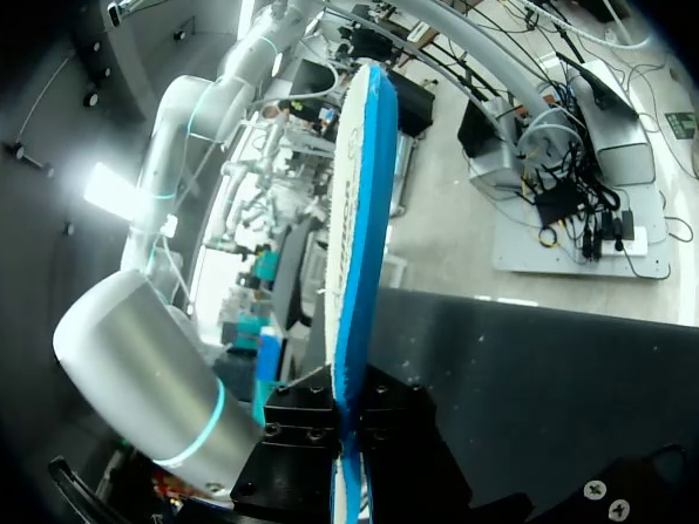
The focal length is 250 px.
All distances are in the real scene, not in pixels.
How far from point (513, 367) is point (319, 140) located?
2188 millimetres

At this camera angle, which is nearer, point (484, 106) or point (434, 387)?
point (434, 387)

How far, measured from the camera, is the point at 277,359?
4.946ft

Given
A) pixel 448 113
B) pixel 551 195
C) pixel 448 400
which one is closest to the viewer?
pixel 448 400

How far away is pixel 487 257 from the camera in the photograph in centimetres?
105.5

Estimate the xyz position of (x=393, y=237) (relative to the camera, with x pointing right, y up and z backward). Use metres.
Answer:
(0.352, 0.199, -1.966)

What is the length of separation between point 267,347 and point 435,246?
1262 mm

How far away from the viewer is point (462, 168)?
1365mm

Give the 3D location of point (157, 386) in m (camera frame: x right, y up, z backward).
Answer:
(-0.116, -0.073, -0.102)

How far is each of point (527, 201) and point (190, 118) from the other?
107.1 centimetres

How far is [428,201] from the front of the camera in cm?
163.5

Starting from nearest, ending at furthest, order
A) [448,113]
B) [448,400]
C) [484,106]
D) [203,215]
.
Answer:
[448,400], [484,106], [448,113], [203,215]

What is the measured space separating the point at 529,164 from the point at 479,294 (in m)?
0.637

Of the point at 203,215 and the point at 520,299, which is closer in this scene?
the point at 520,299

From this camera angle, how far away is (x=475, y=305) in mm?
265

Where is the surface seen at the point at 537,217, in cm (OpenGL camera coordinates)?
(73.5, 18.7, -75.7)

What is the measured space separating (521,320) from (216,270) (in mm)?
5551

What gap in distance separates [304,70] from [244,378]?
8.282 feet

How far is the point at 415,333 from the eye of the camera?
13.77 inches

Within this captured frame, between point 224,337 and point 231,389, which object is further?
point 224,337

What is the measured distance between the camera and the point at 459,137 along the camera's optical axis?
2.460 feet

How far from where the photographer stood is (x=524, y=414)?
6.15 inches

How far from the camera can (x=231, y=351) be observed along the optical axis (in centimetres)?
185.6
